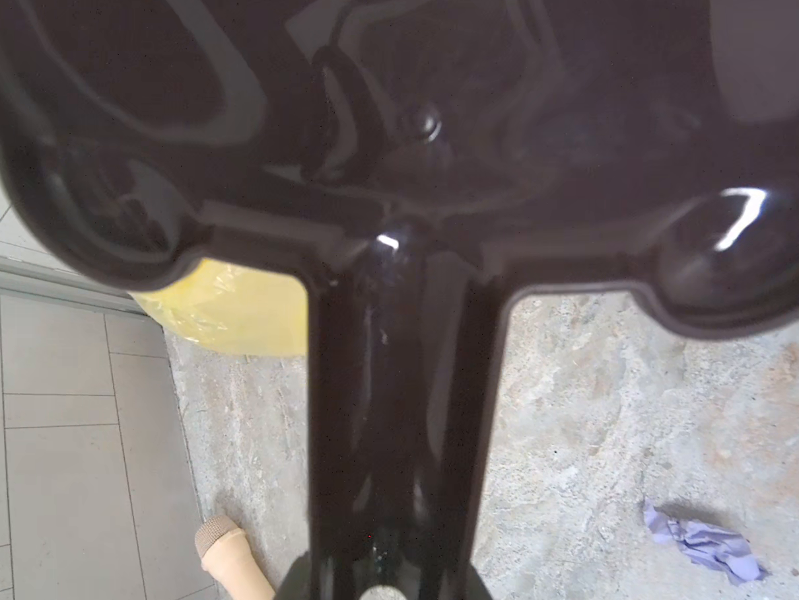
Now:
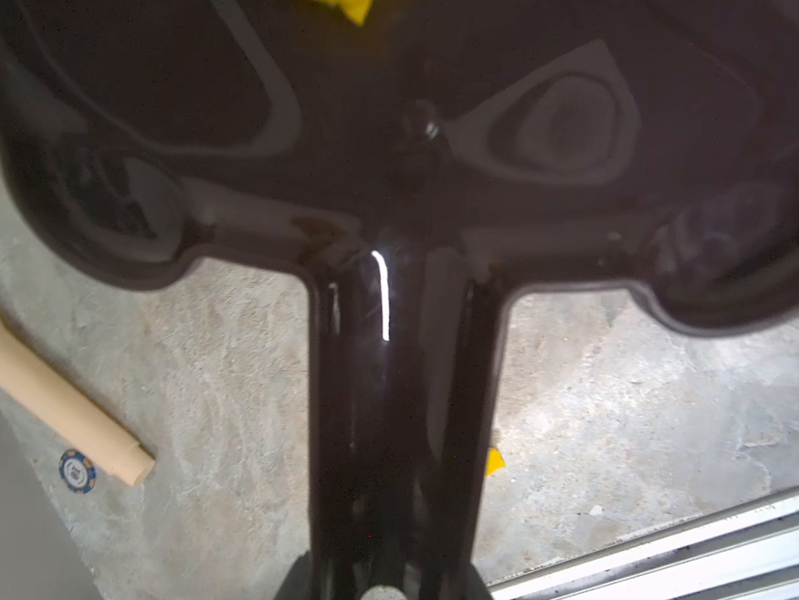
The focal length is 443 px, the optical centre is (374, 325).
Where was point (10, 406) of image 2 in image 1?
out of view
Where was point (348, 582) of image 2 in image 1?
on the gripper
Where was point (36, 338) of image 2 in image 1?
[273, 570]
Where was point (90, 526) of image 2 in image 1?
out of view
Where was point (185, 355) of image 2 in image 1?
out of view
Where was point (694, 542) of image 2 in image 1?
out of view
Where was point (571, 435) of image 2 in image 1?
out of view
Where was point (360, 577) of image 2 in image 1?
on the gripper
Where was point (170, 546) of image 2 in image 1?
out of view
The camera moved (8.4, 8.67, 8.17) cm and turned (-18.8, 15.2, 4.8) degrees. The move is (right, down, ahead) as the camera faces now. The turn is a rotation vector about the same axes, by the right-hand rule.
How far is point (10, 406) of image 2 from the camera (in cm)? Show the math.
Same point in image 1: out of view, so can't triangulate
Depth by eye ≈ 42.5 cm
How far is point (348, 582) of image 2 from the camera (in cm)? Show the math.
Same point in image 1: it moves with the camera, so can't triangulate
Depth by eye ≈ 7.0 cm
